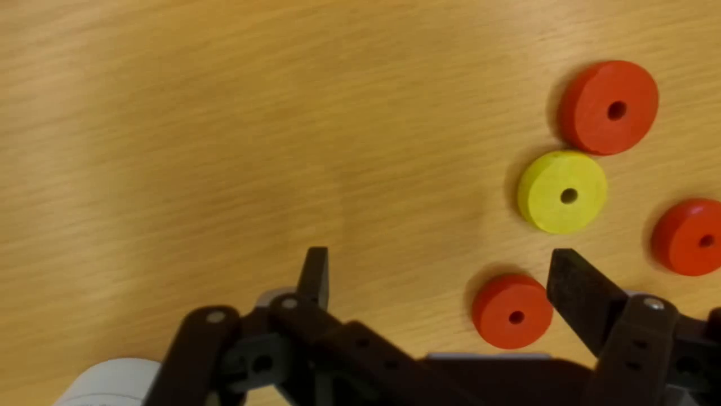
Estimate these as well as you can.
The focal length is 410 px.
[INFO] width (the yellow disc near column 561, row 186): 1.5 inches
